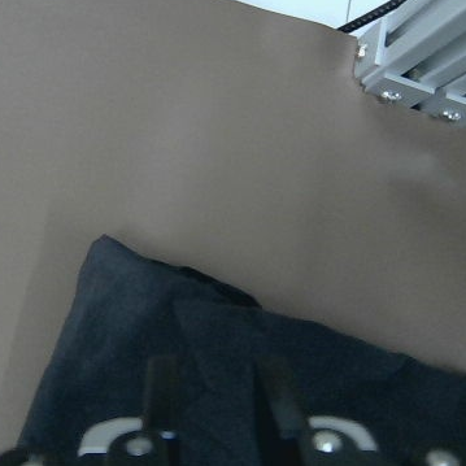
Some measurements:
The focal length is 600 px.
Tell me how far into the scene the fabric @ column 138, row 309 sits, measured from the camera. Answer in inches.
9.4 inches.
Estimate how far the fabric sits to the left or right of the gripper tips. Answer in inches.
Left 1.0 inches.
